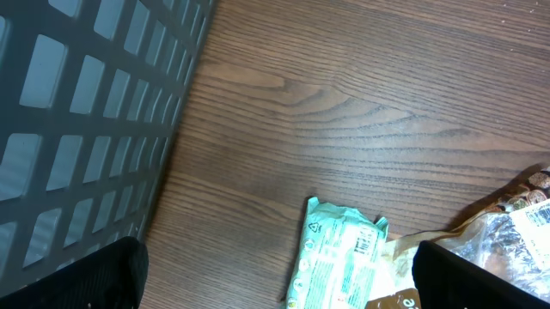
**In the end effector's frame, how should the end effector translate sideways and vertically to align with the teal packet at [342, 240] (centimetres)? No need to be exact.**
6 centimetres to the right and 11 centimetres down

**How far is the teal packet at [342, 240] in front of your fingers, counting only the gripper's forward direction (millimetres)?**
About 126 millimetres

